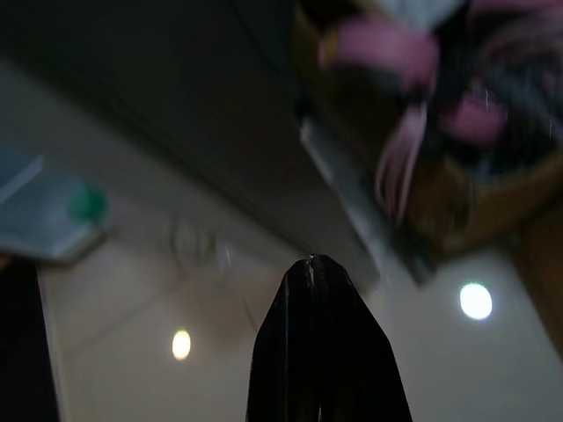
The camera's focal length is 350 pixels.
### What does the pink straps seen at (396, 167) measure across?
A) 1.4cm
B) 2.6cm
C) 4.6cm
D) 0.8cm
C

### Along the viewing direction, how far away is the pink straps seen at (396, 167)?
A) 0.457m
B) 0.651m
A

